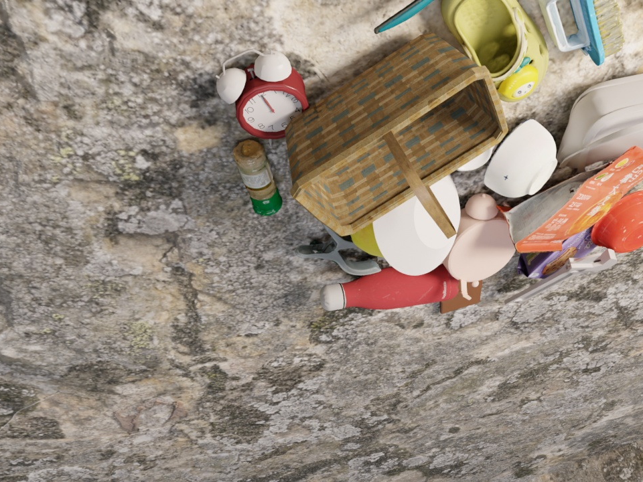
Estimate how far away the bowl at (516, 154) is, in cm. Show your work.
Edges: (547, 130), (497, 193)
Real size parallel to the image plane ≈ 11.3 cm
Size in pixels = √((547 - 497)² + (193 - 130)²) = 80 px
Focal length ≈ 610 px
Distance from the camera = focal length × real size / size in pixels = 610 × 11.3 / 80 = 86.2 cm
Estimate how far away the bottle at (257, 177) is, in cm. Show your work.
Edges: (243, 140), (272, 214)
Real size parallel to the image plane ≈ 10.5 cm
Size in pixels = √((272 - 243)² + (214 - 140)²) = 79 px
Distance from the camera = focal length × real size / size in pixels = 610 × 10.5 / 79 = 81.1 cm
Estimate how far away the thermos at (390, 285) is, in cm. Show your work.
Edges: (321, 294), (459, 283)
Real size parallel to the image plane ≈ 23.7 cm
Size in pixels = √((459 - 321)² + (294 - 283)²) = 138 px
Distance from the camera = focal length × real size / size in pixels = 610 × 23.7 / 138 = 104.8 cm
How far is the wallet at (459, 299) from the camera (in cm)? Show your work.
Edges: (439, 304), (481, 290)
Real size parallel to the image plane ≈ 8.5 cm
Size in pixels = √((481 - 439)² + (304 - 290)²) = 44 px
Distance from the camera = focal length × real size / size in pixels = 610 × 8.5 / 44 = 117.8 cm
